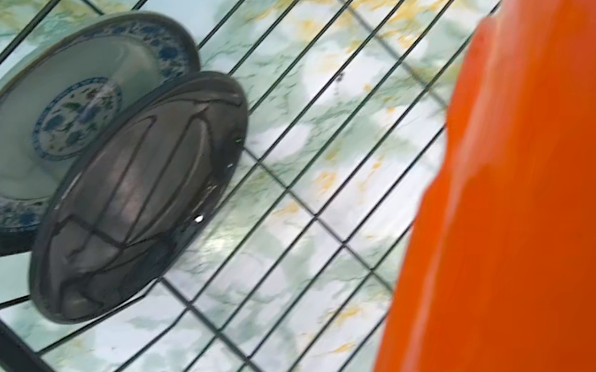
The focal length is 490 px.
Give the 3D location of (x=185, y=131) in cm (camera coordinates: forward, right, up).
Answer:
(28.0, -6.0, 2.8)

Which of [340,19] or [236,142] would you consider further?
[340,19]

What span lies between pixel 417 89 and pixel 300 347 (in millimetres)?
196

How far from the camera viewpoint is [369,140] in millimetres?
352

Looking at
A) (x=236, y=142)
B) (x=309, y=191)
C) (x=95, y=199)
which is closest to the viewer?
(x=95, y=199)

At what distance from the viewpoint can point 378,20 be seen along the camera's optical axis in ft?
1.164

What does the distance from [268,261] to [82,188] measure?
0.159m

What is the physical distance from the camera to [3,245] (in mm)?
279

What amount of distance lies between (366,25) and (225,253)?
185 millimetres

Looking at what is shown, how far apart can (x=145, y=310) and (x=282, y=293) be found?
0.097m

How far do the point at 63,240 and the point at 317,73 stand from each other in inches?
7.87

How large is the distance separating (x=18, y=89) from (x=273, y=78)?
0.169m

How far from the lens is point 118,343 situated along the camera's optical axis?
1.185ft

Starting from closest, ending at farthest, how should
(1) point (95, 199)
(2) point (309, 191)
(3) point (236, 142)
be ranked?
(1) point (95, 199) → (3) point (236, 142) → (2) point (309, 191)

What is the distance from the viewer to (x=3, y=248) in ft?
0.914

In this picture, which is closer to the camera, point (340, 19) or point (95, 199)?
point (95, 199)

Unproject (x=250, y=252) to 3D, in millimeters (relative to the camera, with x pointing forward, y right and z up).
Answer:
(356, -31, -44)

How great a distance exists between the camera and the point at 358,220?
35.1cm

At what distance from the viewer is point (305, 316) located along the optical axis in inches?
13.84

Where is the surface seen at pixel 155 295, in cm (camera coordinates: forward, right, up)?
(36.0, -9.8, -7.3)

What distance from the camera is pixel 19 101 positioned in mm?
238

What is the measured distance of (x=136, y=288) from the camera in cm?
31.7
